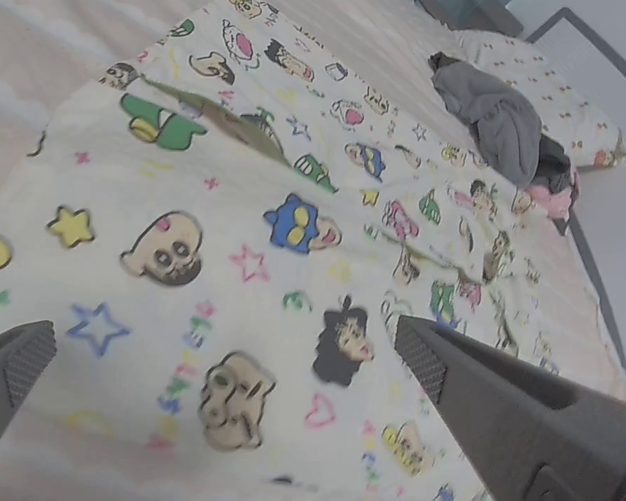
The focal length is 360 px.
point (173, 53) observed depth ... 23.2cm
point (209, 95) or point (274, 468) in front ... Point (274, 468)
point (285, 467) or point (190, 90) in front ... Point (285, 467)
